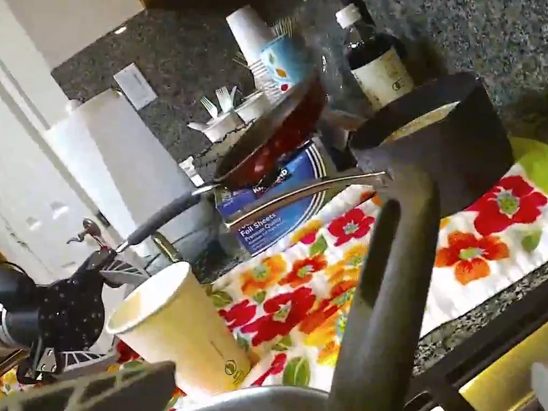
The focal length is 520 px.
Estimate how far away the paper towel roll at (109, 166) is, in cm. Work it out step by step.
Real span ≈ 14.6 cm
Endpoints: (83, 188), (151, 133)
Span in the image = √((151 − 83)² + (188 − 133)²) = 87 px
Depth = focal length × real span ÷ span in the image = 520 × 14.6 ÷ 87 = 87.3 cm
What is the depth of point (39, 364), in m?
0.479
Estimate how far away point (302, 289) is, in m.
0.542
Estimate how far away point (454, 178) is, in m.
0.482
